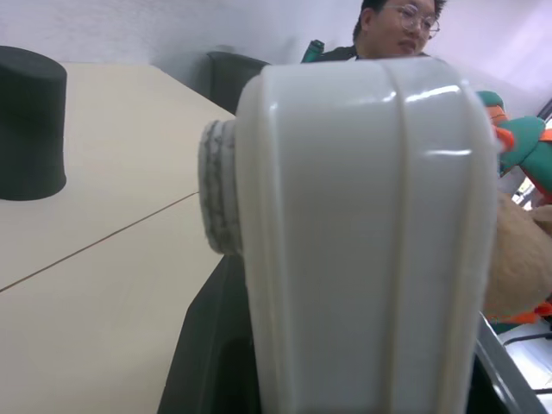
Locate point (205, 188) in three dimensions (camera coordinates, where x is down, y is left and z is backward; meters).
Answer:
(-0.003, 0.012, -0.059)

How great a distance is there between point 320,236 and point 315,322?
0.015m

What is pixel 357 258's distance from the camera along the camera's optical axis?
56mm

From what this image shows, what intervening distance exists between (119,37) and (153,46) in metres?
0.094

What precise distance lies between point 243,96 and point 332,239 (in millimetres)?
28

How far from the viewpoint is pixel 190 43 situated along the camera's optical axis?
35.18 inches

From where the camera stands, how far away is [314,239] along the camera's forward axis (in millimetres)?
55

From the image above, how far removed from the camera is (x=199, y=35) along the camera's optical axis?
90.1cm

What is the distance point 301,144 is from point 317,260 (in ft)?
0.062

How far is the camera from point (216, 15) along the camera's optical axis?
2.971 feet

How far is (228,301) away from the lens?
65mm

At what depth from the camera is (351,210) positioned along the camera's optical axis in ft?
0.177

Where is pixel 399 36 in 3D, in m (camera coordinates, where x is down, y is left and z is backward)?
(-0.449, -0.323, -0.879)

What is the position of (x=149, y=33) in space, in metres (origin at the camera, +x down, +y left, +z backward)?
(-0.409, 0.295, -0.785)

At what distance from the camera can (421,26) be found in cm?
87.2

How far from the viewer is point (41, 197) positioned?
34.2cm

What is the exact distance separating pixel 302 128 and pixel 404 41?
989 millimetres
